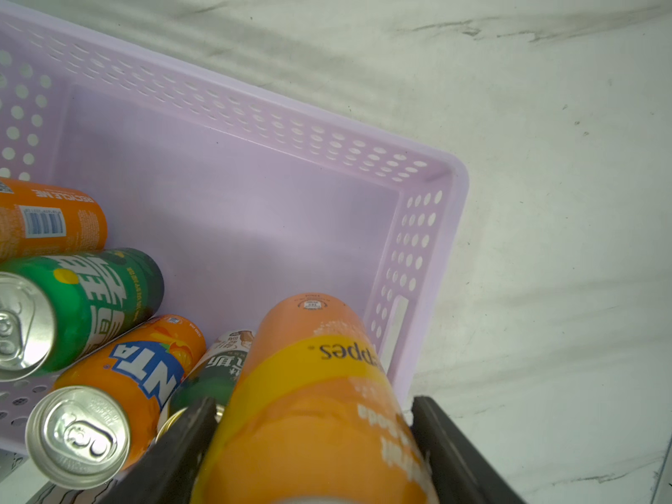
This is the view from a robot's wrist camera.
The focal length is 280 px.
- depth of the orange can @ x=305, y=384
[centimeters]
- ~7.5 cm
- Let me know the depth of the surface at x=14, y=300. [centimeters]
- ~13.2 cm
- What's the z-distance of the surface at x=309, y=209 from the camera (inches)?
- ~10.0 in
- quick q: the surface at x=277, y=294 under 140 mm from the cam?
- No
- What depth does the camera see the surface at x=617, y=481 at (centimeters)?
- ~31.5 cm
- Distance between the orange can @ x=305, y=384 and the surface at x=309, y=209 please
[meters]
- ~0.192 m
